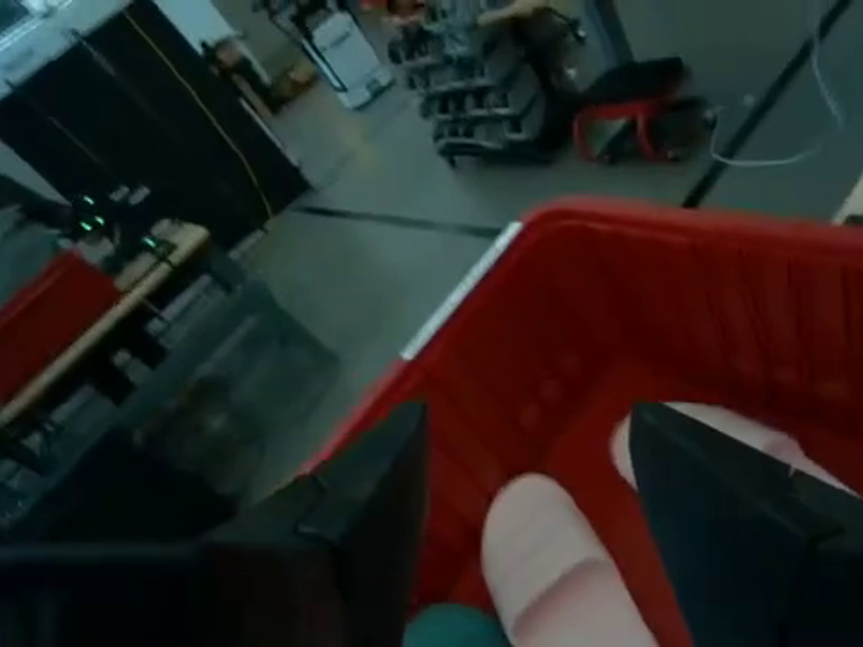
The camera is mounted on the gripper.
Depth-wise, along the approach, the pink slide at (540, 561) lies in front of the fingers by 25.1 cm.
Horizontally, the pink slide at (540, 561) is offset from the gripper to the right.
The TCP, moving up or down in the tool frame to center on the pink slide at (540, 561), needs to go 25.6 cm down.
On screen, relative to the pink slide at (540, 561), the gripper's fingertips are higher.
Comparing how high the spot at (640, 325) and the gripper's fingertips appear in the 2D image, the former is higher.
